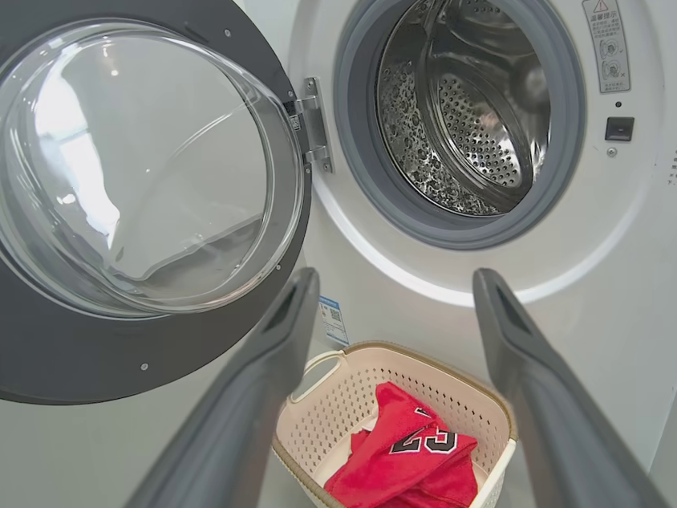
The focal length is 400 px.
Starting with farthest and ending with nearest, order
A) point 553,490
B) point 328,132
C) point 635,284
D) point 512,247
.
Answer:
1. point 328,132
2. point 512,247
3. point 635,284
4. point 553,490

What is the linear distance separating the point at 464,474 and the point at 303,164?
1.571 feet

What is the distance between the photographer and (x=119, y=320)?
41.2 centimetres

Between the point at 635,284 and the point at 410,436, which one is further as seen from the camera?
the point at 410,436

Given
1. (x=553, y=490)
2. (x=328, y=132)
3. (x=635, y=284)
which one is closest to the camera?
(x=553, y=490)

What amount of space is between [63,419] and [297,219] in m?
0.72

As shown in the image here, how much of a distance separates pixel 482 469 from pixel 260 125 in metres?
0.54

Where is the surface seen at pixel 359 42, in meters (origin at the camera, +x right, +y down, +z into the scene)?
(0.027, -0.268, 0.511)

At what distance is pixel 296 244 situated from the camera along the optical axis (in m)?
0.52

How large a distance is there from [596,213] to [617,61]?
14.2cm

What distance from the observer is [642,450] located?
445mm

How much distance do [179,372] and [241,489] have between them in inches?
17.68

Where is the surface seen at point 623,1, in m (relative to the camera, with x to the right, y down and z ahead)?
(0.233, -0.209, 0.301)

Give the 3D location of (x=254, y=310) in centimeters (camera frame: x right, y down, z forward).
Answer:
(-10.7, 7.3, 51.2)

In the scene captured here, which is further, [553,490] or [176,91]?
[176,91]

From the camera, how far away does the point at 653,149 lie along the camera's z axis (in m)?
0.32

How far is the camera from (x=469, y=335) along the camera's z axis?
21.82 inches

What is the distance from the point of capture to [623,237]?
1.172 ft

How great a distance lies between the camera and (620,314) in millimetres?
391

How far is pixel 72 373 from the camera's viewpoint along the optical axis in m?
0.39

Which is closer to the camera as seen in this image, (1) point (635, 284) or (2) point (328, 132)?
(1) point (635, 284)

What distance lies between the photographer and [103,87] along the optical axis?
1.199 ft

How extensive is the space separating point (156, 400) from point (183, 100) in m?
0.67
